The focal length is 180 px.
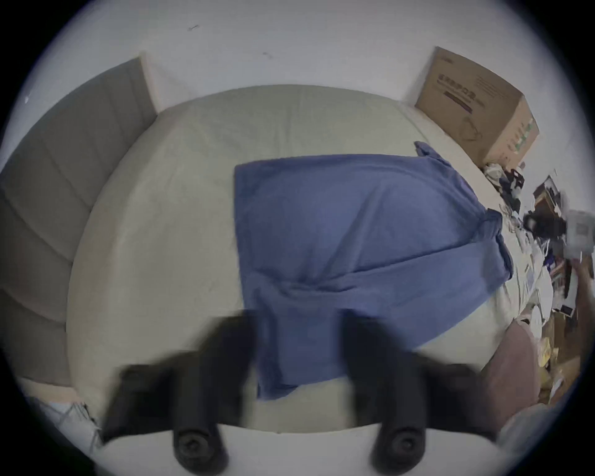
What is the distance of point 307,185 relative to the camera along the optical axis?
0.302m

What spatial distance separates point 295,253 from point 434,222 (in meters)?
0.283

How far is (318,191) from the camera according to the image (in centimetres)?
29.6

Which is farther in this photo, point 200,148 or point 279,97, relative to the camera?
point 279,97

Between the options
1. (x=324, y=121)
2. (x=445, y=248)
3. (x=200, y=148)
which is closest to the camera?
(x=445, y=248)

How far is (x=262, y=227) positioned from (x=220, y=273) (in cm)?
9.1

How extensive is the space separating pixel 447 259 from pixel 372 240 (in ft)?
0.512

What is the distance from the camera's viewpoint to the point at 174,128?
446 millimetres

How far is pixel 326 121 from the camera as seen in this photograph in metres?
0.442

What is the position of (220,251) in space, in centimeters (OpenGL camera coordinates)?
(-11.4, -1.9, -24.2)

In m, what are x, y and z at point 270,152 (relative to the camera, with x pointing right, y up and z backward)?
(-0.061, 0.189, -0.353)

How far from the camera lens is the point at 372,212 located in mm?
278

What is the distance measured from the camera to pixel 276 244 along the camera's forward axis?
24.9 centimetres

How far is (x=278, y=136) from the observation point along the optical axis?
386 mm

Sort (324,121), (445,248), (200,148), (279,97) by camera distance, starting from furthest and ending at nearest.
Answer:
(279,97)
(324,121)
(200,148)
(445,248)

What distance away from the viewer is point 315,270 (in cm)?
23.1

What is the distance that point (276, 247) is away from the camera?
247 mm

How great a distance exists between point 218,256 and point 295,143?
0.300 metres

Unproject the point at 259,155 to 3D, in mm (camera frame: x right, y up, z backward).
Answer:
(-83, 179, -346)

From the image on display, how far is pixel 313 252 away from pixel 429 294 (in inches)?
7.66

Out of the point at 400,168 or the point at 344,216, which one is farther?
the point at 400,168

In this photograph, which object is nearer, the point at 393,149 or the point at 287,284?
the point at 287,284

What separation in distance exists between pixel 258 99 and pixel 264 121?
24.3cm
